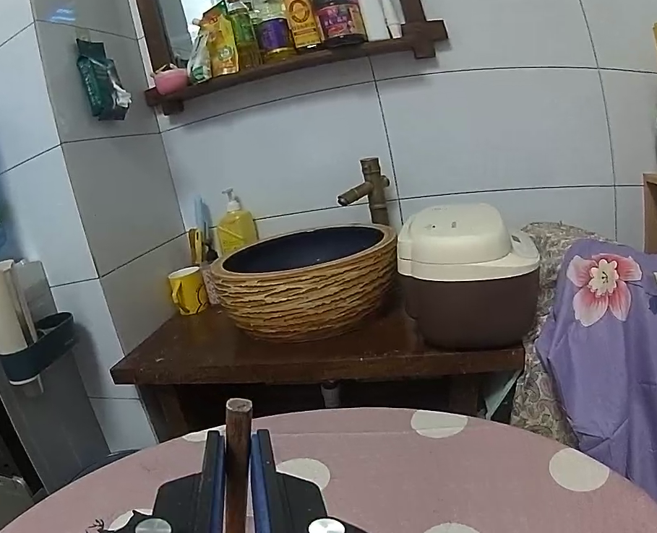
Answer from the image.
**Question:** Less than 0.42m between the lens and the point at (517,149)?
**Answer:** no

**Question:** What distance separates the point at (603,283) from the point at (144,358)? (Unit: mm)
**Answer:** Approximately 877mm.

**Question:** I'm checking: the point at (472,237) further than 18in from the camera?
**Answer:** yes

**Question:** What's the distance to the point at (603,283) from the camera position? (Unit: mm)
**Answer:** Close to 617mm.

